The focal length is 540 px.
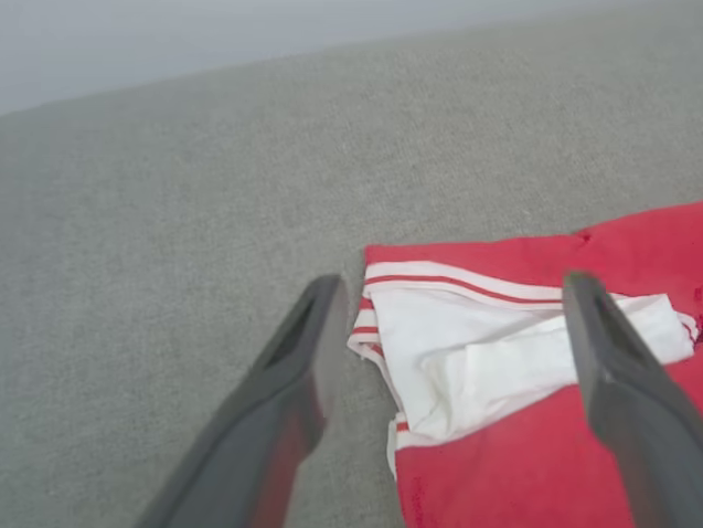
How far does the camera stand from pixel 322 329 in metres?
0.094

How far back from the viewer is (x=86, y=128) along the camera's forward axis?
408 mm

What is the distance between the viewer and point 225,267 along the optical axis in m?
0.328

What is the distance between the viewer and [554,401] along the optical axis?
235 millimetres

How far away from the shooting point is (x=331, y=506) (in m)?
0.262

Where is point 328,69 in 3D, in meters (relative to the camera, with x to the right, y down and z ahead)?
(-0.018, -0.148, 0.411)

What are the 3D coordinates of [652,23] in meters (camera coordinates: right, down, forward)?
(0.253, -0.203, 0.403)

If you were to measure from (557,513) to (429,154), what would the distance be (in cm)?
22.0

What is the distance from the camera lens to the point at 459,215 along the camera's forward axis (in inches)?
12.68

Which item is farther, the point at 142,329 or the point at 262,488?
the point at 142,329

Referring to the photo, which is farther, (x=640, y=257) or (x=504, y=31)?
(x=504, y=31)

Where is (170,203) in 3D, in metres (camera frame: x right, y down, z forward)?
(-0.109, -0.038, 0.359)

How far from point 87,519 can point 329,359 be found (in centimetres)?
23.3

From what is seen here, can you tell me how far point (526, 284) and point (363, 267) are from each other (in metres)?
0.092

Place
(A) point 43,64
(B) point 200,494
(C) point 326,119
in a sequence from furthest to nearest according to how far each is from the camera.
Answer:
(A) point 43,64
(C) point 326,119
(B) point 200,494

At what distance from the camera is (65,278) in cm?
34.2

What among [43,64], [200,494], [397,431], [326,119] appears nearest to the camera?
[200,494]

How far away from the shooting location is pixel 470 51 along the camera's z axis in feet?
1.334

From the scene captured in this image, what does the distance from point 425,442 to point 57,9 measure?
0.511 meters

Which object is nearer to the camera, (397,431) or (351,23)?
(397,431)

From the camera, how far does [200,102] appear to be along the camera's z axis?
407 millimetres

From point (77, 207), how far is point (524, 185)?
0.278m

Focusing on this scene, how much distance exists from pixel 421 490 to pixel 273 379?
17.7 centimetres
